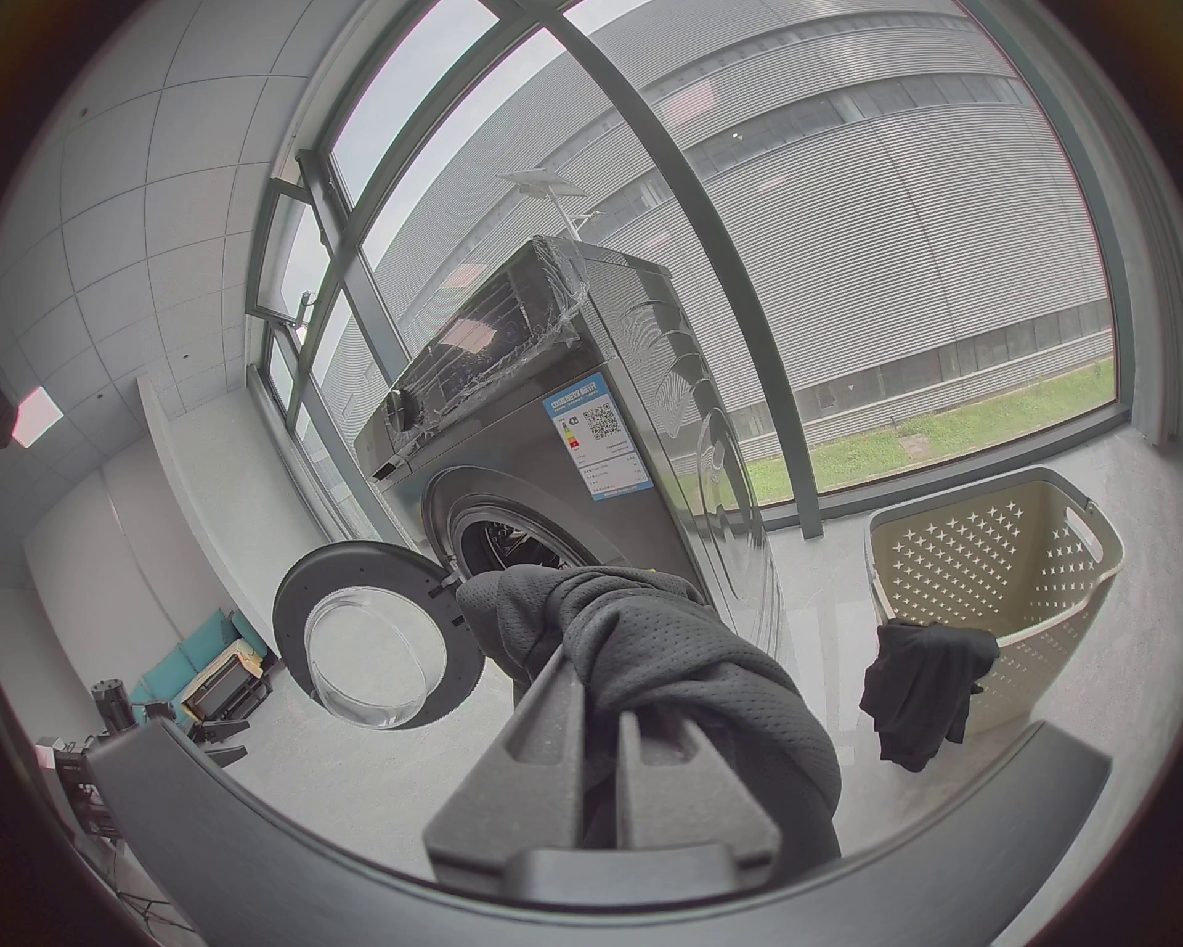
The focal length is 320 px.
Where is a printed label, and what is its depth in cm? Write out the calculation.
Position in the image: (585, 415)
Opposite edges: (571, 386), (621, 493)
Apparent size = √((621 - 571)² + (493 - 386)²) = 118 px
Physical size ≈ 10.6 cm
Depth = focal length · physical size / apparent size = 320 · 10.6 / 118 = 28.7 cm
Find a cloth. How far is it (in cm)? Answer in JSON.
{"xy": [642, 639], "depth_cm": 7.2}
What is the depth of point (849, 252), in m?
0.59
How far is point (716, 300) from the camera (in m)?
0.78
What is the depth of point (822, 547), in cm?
80.5
